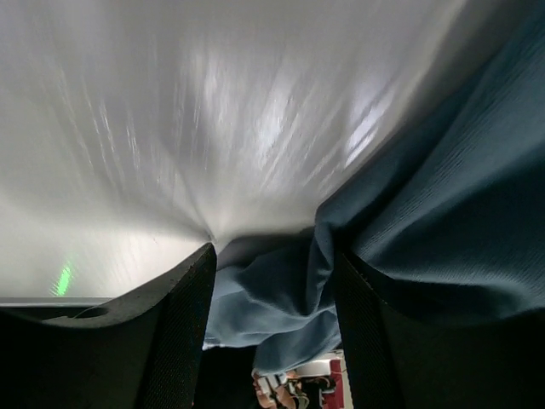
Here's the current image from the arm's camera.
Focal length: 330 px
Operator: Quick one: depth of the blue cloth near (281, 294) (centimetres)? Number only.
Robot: 15.0
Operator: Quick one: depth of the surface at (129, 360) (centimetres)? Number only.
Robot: 6.1
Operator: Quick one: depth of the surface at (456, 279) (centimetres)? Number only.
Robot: 11.3
